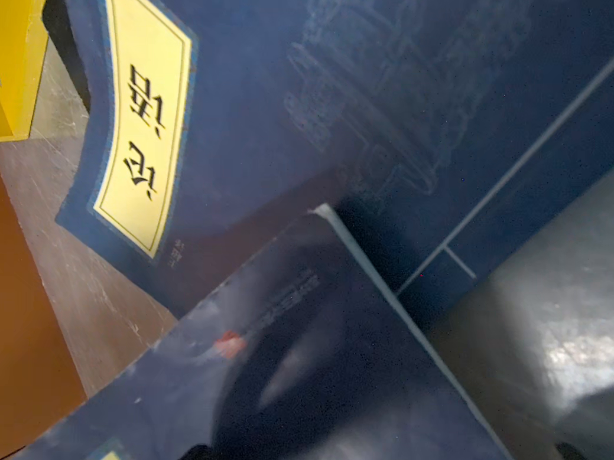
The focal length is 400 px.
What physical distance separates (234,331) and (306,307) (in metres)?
0.02

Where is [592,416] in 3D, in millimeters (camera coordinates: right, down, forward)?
(66, 40, 80)

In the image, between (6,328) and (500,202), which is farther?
(6,328)

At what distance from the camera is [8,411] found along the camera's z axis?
68.4 centimetres

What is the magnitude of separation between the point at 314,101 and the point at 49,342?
0.78 m

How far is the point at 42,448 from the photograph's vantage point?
110mm

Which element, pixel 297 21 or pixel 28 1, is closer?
pixel 297 21

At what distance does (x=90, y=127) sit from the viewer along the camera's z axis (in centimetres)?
15.8

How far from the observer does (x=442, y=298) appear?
0.08 meters

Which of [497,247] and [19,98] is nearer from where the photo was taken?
[497,247]

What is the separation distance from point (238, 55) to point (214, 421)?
3.16 inches

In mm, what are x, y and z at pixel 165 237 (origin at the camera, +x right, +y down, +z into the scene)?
(-51, 3, 162)

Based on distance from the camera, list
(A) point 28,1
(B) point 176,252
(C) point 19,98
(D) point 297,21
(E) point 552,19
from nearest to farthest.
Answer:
(E) point 552,19, (D) point 297,21, (B) point 176,252, (A) point 28,1, (C) point 19,98

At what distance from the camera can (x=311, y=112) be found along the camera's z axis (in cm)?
8.9

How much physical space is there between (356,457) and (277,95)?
7.9 centimetres

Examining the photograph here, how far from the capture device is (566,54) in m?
0.05

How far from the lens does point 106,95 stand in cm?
14.4

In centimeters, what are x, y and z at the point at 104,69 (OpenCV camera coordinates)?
(-6.0, -4.6, 13.7)

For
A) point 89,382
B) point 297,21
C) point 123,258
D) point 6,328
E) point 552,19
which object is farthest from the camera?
point 6,328

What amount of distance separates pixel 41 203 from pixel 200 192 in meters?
0.46

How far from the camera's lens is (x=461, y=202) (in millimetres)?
70

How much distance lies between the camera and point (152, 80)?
125mm

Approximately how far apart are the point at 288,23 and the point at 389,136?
30 mm
